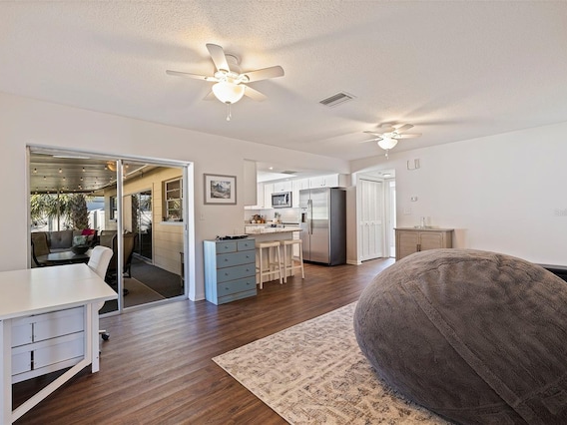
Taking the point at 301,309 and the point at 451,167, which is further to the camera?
the point at 451,167

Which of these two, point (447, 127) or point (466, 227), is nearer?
point (447, 127)

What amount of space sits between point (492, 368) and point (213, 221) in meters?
3.73

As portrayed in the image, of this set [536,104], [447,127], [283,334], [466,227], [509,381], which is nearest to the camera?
[509,381]

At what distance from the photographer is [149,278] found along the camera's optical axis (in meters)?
4.30

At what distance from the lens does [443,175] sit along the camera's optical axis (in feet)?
18.0

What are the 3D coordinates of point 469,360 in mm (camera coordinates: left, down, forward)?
(-1008, 807, 1530)

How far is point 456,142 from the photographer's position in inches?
208

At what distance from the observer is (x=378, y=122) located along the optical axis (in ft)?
13.2

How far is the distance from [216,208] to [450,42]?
3.52m

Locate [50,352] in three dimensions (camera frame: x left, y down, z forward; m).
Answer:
(1.83, 1.10, 2.03)

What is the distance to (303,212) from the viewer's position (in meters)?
7.27

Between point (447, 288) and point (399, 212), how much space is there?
4.67m

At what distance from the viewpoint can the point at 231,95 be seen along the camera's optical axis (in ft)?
7.51

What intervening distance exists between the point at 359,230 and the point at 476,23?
17.5 ft

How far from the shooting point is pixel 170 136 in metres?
3.89

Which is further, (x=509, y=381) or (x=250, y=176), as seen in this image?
(x=250, y=176)

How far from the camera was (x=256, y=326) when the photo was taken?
311cm

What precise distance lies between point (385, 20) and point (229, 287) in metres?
3.55

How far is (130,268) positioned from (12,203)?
1642mm

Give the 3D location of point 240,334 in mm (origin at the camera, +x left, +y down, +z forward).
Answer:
(479, 1321, 2907)

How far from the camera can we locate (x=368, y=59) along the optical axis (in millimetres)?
2374

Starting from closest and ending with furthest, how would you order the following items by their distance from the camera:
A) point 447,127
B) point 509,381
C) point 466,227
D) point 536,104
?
point 509,381 < point 536,104 < point 447,127 < point 466,227
